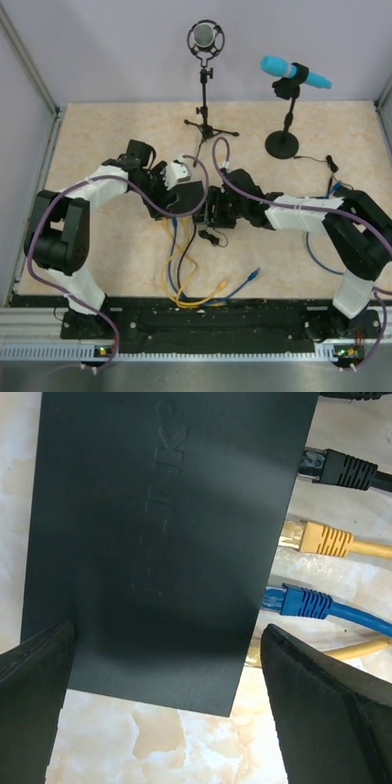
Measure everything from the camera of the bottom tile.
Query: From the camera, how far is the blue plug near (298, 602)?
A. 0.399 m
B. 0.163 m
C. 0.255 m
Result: B.
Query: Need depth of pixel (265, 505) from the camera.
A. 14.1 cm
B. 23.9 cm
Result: A.
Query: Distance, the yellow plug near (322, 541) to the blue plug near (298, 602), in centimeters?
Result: 2.9 cm
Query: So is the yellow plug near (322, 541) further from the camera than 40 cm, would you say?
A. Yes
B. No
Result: B.
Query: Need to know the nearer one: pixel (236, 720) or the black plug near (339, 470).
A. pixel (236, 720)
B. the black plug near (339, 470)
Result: B.
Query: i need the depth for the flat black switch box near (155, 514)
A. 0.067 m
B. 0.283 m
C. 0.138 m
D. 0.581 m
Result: C.
